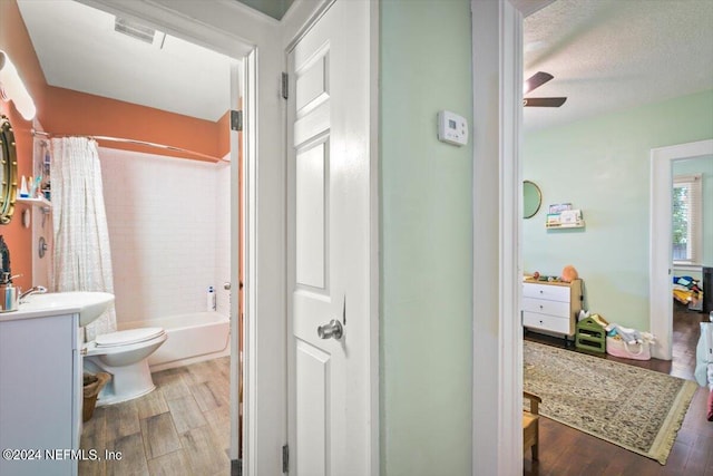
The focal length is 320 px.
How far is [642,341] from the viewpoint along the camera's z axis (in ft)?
9.96

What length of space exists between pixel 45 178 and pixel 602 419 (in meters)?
4.34

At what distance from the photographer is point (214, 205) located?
3.63m

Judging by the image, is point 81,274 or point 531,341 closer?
point 81,274

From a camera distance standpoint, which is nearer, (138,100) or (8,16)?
(8,16)

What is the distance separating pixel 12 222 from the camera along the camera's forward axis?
1.84 meters

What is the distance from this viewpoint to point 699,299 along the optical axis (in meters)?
4.88

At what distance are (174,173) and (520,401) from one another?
363 cm

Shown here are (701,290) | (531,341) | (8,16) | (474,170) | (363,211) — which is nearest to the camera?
(363,211)

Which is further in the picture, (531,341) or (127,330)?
(531,341)

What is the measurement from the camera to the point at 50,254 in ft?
8.30

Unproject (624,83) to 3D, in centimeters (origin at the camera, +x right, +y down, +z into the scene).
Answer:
(228, -132, 271)

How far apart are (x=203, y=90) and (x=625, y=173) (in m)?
4.22

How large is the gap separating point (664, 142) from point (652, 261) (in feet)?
3.76

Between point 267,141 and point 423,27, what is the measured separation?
0.70 metres

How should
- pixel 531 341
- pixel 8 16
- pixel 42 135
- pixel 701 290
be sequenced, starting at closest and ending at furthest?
pixel 8 16
pixel 42 135
pixel 531 341
pixel 701 290

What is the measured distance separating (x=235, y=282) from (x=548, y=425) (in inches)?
81.5

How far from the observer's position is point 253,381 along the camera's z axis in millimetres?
1264

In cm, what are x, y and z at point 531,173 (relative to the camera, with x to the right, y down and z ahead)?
(222, -82, 402)

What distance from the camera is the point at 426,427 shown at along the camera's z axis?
0.93m

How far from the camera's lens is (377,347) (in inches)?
33.2

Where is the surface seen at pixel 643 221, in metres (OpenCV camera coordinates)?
(2.85, -0.17, 3.16)

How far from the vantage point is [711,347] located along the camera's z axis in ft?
7.82
